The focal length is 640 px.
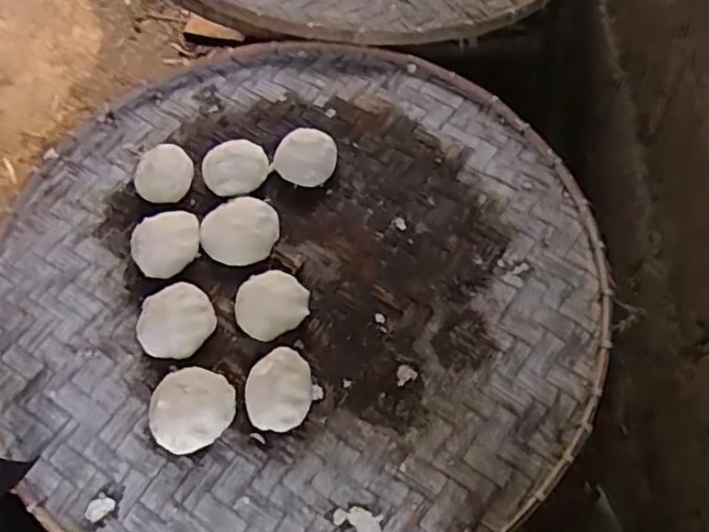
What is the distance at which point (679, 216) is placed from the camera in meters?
0.780

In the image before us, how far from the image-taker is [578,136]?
108.4cm

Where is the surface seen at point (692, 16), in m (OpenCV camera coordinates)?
(0.395, -0.291, 0.746)

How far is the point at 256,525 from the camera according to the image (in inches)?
24.95

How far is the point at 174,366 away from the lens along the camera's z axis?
0.711 metres

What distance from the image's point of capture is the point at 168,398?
0.651 meters

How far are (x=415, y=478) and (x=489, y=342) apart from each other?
0.568ft

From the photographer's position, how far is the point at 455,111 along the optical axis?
2.881 feet

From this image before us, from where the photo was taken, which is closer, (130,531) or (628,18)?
(130,531)

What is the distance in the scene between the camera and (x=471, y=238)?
31.15 inches

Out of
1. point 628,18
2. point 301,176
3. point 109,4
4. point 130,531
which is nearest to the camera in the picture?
point 130,531

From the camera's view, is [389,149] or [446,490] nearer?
[446,490]

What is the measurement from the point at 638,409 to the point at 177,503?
59.4cm

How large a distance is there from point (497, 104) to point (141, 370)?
0.567m

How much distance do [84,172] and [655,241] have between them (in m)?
0.757

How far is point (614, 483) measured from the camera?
90.8 cm

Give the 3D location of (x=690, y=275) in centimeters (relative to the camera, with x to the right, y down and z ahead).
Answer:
(39.1, 1.1, 74.5)

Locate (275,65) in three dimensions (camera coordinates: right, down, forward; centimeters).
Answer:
(-11.4, -28.8, 91.6)

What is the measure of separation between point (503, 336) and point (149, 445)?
1.327 ft

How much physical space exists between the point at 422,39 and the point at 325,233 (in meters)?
0.341

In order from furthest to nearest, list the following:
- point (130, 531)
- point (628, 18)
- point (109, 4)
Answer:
point (109, 4) → point (628, 18) → point (130, 531)

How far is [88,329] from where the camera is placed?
736 millimetres

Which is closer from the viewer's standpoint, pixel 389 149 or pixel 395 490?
pixel 395 490
